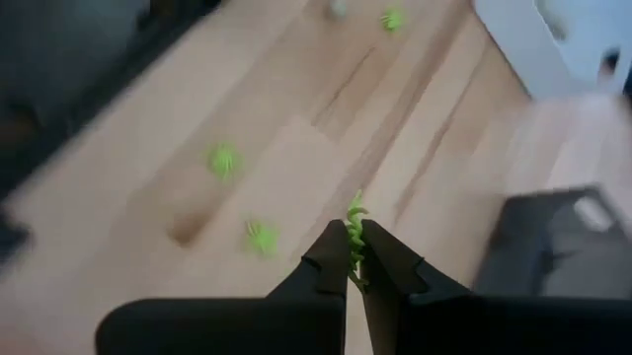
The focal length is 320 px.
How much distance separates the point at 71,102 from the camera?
0.675ft

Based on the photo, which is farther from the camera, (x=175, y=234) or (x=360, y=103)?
(x=360, y=103)

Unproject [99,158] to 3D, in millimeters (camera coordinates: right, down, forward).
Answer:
(-144, -14, 212)

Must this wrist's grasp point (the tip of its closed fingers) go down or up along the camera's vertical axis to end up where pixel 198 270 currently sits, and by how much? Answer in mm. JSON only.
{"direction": "down", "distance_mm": 48}

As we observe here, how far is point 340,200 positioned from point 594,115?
480 mm

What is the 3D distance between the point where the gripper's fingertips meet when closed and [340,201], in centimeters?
18.0

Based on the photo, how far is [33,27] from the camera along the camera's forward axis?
0.198 m

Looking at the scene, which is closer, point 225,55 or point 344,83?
point 225,55

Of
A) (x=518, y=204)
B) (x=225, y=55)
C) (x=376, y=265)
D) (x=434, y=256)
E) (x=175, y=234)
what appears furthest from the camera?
(x=518, y=204)

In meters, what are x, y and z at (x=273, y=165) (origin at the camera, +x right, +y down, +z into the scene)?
(-0.036, -0.012, 0.264)

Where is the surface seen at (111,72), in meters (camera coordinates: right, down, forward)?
(-0.138, -0.072, 0.213)

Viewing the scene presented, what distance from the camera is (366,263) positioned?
3.36 inches

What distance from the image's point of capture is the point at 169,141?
23.1 cm

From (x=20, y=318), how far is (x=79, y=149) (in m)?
0.106

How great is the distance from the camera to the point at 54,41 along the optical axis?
202 mm

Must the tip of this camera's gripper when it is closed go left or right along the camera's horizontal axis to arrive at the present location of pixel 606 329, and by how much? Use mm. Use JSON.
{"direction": "right", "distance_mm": 22}

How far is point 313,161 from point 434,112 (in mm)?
152

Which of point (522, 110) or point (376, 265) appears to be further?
point (522, 110)

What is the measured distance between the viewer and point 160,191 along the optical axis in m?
0.226

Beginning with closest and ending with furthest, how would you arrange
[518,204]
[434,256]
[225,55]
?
[225,55] < [434,256] < [518,204]

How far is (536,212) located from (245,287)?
305 millimetres

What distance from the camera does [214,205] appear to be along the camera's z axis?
0.793ft

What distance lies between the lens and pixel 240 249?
0.247 metres

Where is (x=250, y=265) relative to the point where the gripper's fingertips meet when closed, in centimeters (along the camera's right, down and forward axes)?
(-6.2, 4.8, 14.1)

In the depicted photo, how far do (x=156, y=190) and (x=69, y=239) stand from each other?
5.8 centimetres

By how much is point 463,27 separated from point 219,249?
35.5 centimetres

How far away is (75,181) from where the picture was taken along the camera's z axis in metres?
0.205
